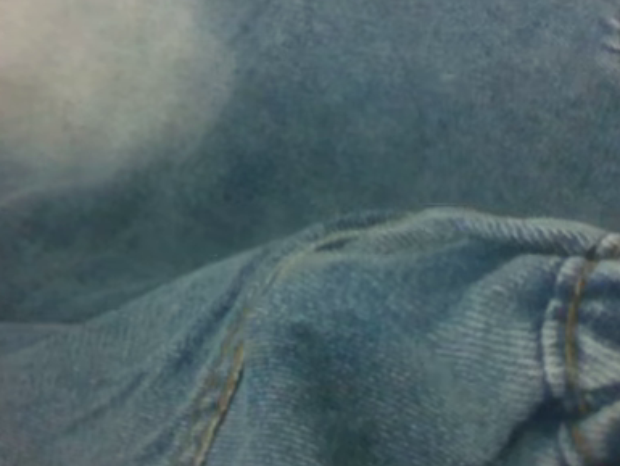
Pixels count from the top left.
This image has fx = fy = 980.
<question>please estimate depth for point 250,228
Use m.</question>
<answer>0.321 metres</answer>
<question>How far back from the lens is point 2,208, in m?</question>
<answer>0.348 metres</answer>
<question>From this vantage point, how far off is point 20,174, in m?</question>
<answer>0.355 metres</answer>
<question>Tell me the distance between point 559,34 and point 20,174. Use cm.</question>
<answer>19.1 centimetres</answer>
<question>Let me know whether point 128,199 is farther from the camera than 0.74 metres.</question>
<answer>no</answer>
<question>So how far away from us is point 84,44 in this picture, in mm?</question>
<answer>366 millimetres</answer>
